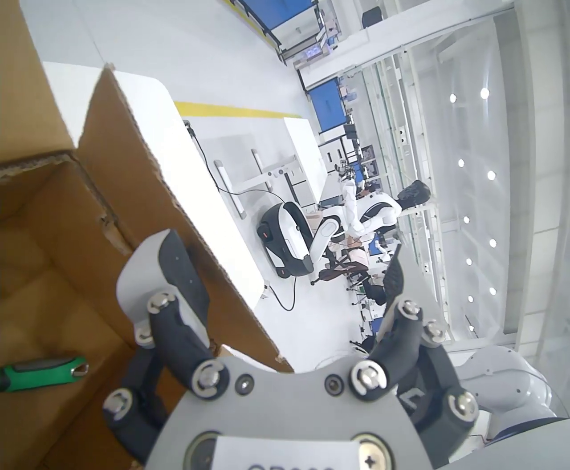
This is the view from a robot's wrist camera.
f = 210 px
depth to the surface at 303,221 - 2.1m.
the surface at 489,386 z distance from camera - 0.3m.
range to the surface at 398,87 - 5.2m.
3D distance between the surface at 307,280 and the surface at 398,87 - 5.6m.
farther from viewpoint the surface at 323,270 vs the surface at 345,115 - The surface at 345,115.
